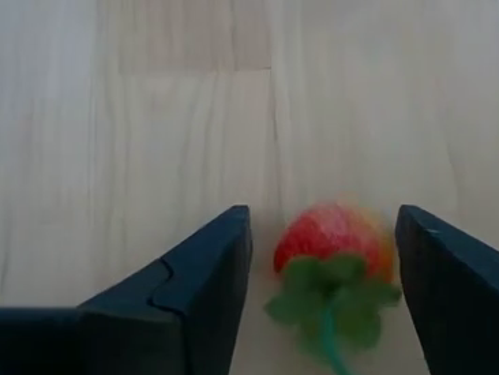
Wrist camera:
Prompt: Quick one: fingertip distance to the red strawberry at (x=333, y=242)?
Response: 1.2 cm

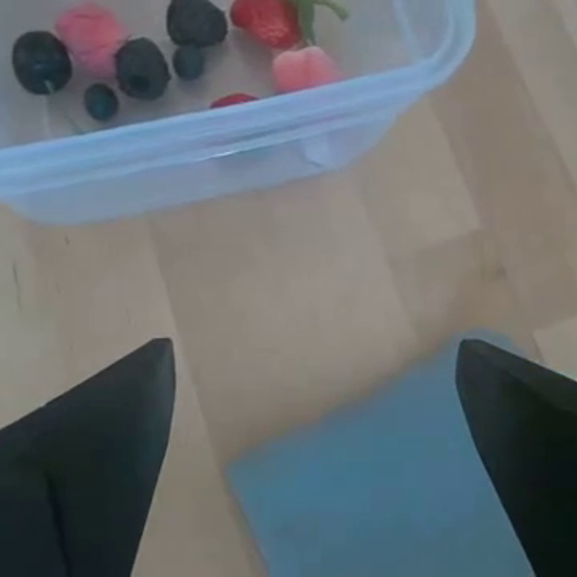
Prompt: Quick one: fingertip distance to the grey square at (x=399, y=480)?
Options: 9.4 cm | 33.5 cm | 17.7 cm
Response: 9.4 cm

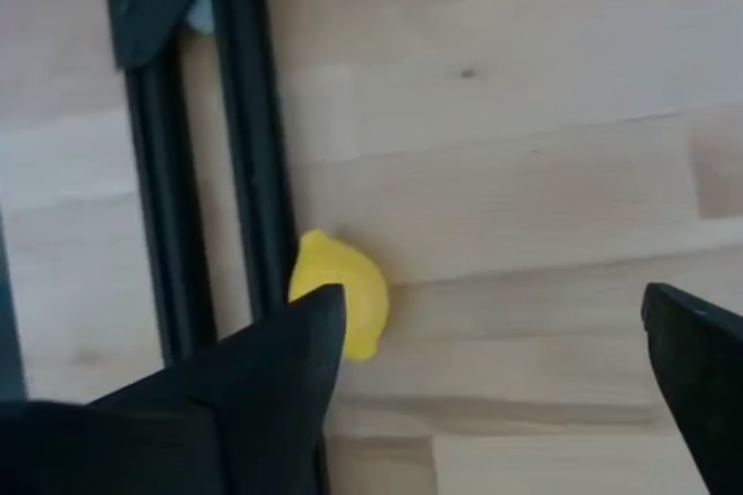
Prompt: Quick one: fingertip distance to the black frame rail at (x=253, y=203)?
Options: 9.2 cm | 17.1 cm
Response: 17.1 cm

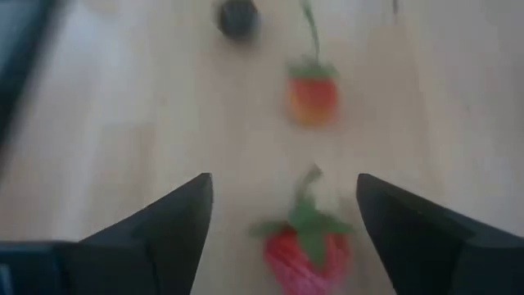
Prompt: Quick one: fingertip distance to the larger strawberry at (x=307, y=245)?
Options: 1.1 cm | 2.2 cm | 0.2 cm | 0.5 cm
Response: 2.2 cm

